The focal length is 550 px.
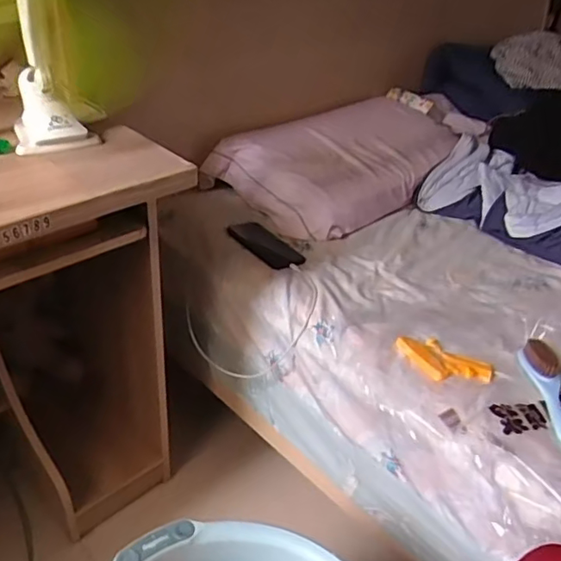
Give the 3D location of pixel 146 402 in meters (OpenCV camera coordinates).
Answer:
(-0.286, 0.262, 1.163)

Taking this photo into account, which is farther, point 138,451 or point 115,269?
point 115,269

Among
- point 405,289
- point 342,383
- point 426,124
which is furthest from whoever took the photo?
point 426,124

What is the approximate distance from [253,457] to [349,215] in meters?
0.544

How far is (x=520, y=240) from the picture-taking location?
115.4cm

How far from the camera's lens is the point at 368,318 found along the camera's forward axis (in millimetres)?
934

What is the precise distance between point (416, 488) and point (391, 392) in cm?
15.5

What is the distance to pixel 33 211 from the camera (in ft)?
2.063

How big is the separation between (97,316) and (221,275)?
0.440 meters

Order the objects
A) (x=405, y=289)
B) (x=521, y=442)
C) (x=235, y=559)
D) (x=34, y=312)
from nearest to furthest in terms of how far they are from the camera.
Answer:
(x=235, y=559) → (x=521, y=442) → (x=405, y=289) → (x=34, y=312)

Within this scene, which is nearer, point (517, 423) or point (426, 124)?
point (517, 423)

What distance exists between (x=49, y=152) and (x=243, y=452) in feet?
2.397

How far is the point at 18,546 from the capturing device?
1096mm

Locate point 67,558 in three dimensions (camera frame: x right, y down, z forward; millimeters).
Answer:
(-425, 556, 1063)

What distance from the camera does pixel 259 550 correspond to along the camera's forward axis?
65.6cm

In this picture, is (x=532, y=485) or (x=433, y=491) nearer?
(x=532, y=485)

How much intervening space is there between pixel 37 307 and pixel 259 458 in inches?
24.67

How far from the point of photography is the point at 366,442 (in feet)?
2.918

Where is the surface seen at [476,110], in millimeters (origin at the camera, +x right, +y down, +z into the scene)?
(537, -465, 1580)

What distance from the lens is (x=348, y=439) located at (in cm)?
91.2

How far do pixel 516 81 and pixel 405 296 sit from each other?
75.3cm

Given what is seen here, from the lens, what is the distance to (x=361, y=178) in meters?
1.194

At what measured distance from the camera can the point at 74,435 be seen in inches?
50.80
